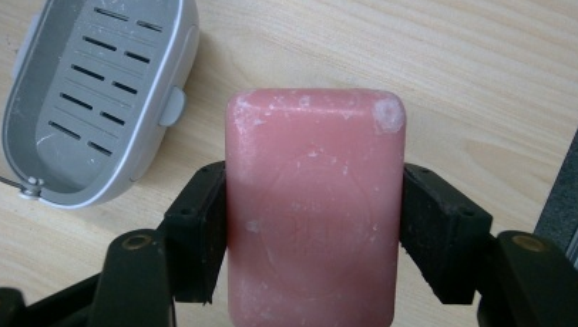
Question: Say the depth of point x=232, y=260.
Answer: The z-distance from the camera to point x=232, y=260 is 8.6 cm.

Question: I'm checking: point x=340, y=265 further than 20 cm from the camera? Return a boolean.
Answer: False

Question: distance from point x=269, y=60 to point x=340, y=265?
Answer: The straight-line distance between point x=269, y=60 and point x=340, y=265 is 14.3 cm.

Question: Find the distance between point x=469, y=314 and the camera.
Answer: Seen from the camera, point x=469, y=314 lies at a depth of 18.7 cm.

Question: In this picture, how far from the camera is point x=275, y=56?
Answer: The depth at point x=275, y=56 is 19.0 cm.

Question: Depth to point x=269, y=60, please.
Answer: The estimated depth of point x=269, y=60 from the camera is 19.0 cm.

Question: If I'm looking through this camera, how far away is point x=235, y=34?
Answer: The distance from the camera to point x=235, y=34 is 19.0 cm.

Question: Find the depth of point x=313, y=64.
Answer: In this image, the depth of point x=313, y=64 is roughly 19.0 cm.

